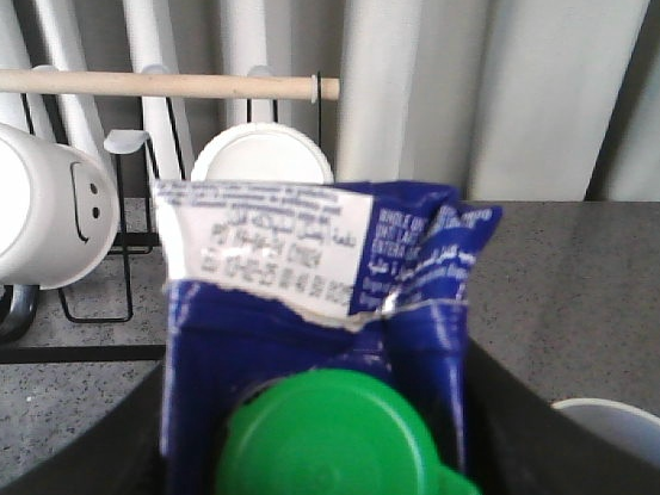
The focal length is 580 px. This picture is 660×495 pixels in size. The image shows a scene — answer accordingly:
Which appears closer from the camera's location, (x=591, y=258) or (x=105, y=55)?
(x=105, y=55)

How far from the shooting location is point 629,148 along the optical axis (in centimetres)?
54.4

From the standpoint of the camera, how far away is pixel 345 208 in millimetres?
85

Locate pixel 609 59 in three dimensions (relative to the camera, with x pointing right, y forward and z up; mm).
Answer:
(233, 483, 157)

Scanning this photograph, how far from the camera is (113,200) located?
361 mm

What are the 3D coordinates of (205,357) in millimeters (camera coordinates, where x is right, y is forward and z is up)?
(-17, 84, -15)

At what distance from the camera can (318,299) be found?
0.088 metres

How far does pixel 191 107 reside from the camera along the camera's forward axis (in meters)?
0.485

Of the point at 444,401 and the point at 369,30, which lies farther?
the point at 369,30

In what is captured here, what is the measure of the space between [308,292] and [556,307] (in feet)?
1.333

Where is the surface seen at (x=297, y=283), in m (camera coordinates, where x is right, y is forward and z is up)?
(-0.005, 0.087, -0.005)

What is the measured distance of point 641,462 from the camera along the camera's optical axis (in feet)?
0.236

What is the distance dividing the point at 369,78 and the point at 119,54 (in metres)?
0.205

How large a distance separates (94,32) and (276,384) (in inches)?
17.64

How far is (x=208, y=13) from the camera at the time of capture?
0.467m

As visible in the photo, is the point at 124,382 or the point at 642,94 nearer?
the point at 124,382

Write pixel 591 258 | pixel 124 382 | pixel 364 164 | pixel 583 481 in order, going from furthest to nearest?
1. pixel 364 164
2. pixel 591 258
3. pixel 124 382
4. pixel 583 481

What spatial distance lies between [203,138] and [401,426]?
1.517ft

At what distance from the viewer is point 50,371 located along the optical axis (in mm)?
390

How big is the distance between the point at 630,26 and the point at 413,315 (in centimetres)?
47.6

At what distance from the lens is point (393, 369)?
9.5 cm

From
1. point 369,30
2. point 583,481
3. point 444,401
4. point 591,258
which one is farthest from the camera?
point 591,258

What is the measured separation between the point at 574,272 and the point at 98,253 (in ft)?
1.193
